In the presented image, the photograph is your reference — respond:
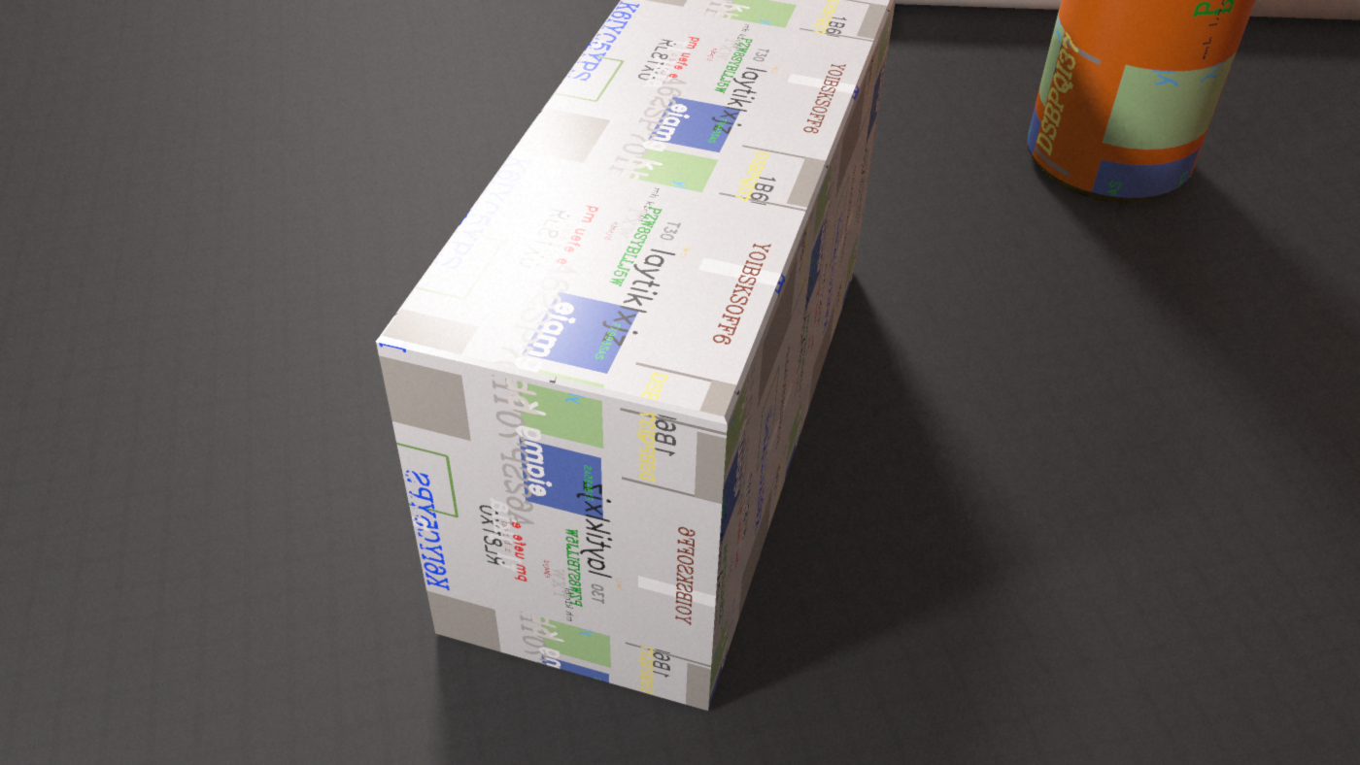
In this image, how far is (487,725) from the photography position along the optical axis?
26.4cm

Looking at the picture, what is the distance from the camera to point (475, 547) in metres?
0.251

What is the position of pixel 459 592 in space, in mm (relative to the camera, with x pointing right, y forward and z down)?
(-46, 264, 44)

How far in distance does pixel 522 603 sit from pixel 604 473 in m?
0.051

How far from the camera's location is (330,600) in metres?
0.285

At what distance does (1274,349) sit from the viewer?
352 mm

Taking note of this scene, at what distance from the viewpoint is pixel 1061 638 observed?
0.282m

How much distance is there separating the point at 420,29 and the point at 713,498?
0.310 metres

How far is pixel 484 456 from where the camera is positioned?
0.230 m

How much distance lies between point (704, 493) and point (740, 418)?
0.047 feet

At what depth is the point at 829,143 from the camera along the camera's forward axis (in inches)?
10.30

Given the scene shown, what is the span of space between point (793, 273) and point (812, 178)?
0.024 meters

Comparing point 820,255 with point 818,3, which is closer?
point 820,255

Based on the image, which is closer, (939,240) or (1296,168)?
(939,240)

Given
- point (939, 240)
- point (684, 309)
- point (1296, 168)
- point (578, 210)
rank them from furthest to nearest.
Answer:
1. point (1296, 168)
2. point (939, 240)
3. point (578, 210)
4. point (684, 309)

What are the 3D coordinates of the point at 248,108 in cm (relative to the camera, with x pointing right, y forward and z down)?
(-14.7, 42.9, -9.3)

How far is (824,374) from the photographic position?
0.341m

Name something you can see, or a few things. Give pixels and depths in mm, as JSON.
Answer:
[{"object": "box", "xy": [637, 336], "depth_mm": 218}]
